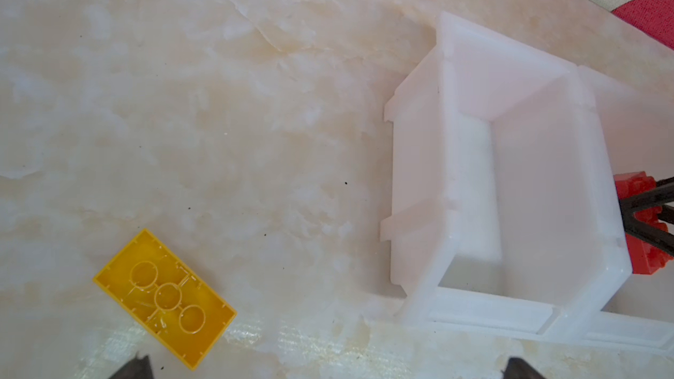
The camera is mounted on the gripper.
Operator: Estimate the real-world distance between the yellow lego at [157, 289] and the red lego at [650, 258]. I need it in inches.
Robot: The distance separating the yellow lego at [157, 289] and the red lego at [650, 258] is roughly 12.6 inches.
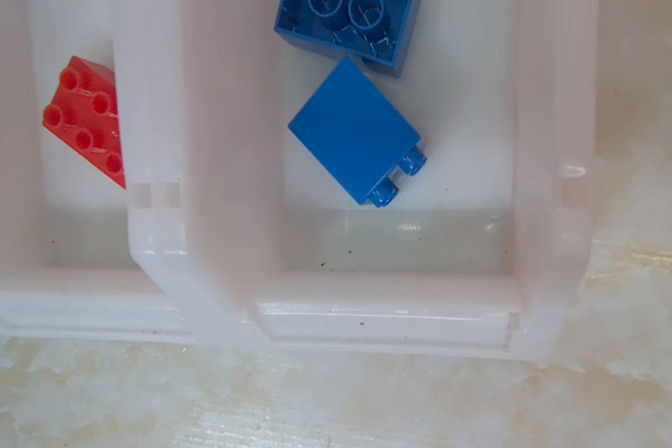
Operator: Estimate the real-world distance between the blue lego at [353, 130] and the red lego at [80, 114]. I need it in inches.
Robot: The distance separating the blue lego at [353, 130] and the red lego at [80, 114] is roughly 4.8 inches.
